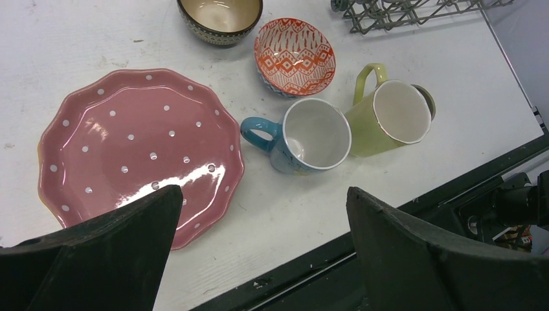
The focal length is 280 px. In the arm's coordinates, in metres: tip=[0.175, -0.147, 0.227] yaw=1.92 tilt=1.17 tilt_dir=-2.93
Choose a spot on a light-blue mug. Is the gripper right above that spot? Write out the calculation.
Light-blue mug: pixel (307, 148)
Where the gripper would land: (223, 211)
Offset right in the image ≈ 0.118 m
Offset up in the image ≈ 0.092 m
Image right, in the arm's axes = (cos(yaw), sin(yaw)) = (cos(1.92), sin(1.92)) = (-0.342, 0.940)
Image up, in the arm's axes = (-sin(yaw), cos(yaw)) = (-0.940, -0.342)
Move = offset right * image right + offset up * image up = 0.118 * (-0.342, 0.940) + 0.092 * (-0.940, -0.342) = (-0.127, 0.079) m
Goal = tip + move = (0.175, -0.147) + (-0.127, 0.079) = (0.048, -0.068) m
Distance to move = sqrt((-0.127)^2 + 0.079^2) = 0.150 m
Lined up (within 0.02 m)? 0.150 >= 0.02, so no
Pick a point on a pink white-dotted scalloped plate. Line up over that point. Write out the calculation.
Pink white-dotted scalloped plate: pixel (142, 134)
Where the gripper would land: (223, 211)
Offset right in the image ≈ -0.090 m
Offset up in the image ≈ 0.080 m
Image right, in the arm's axes = (cos(yaw), sin(yaw)) = (cos(1.92), sin(1.92)) = (-0.342, 0.940)
Image up, in the arm's axes = (-sin(yaw), cos(yaw)) = (-0.940, -0.342)
Move = offset right * image right + offset up * image up = -0.090 * (-0.342, 0.940) + 0.080 * (-0.940, -0.342) = (-0.044, -0.112) m
Goal = tip + move = (0.175, -0.147) + (-0.044, -0.112) = (0.131, -0.259) m
Distance to move = sqrt((-0.044)^2 + (-0.112)^2) = 0.120 m
Lined up before moving (within 0.02 m)? 0.120 >= 0.02, so no
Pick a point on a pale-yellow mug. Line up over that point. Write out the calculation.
Pale-yellow mug: pixel (390, 116)
Where the gripper would land: (223, 211)
Offset right in the image ≈ 0.208 m
Offset up in the image ≈ 0.127 m
Image right, in the arm's axes = (cos(yaw), sin(yaw)) = (cos(1.92), sin(1.92)) = (-0.342, 0.940)
Image up, in the arm's axes = (-sin(yaw), cos(yaw)) = (-0.940, -0.342)
Move = offset right * image right + offset up * image up = 0.208 * (-0.342, 0.940) + 0.127 * (-0.940, -0.342) = (-0.191, 0.152) m
Goal = tip + move = (0.175, -0.147) + (-0.191, 0.152) = (-0.016, 0.005) m
Distance to move = sqrt((-0.191)^2 + 0.152^2) = 0.244 m
Lined up before moving (within 0.02 m)? 0.244 >= 0.02, so no
